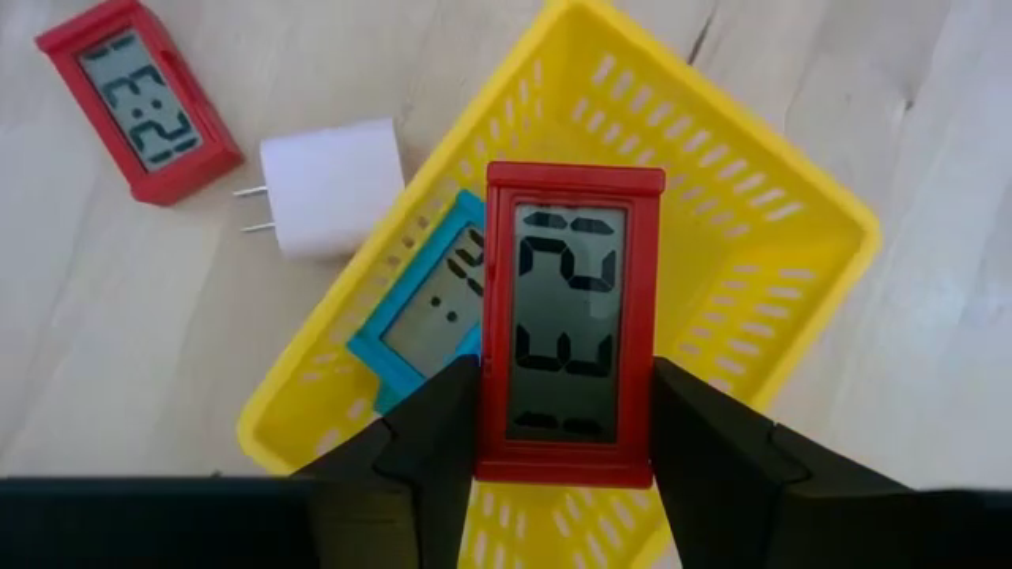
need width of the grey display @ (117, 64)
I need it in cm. 2.0 cm
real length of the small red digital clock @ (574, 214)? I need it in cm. 6.0 cm
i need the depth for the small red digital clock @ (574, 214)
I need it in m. 0.099 m
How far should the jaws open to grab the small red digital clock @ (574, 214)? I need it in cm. 3.3 cm
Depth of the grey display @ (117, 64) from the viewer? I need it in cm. 17.1 cm
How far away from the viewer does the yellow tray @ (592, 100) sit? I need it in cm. 16.7 cm
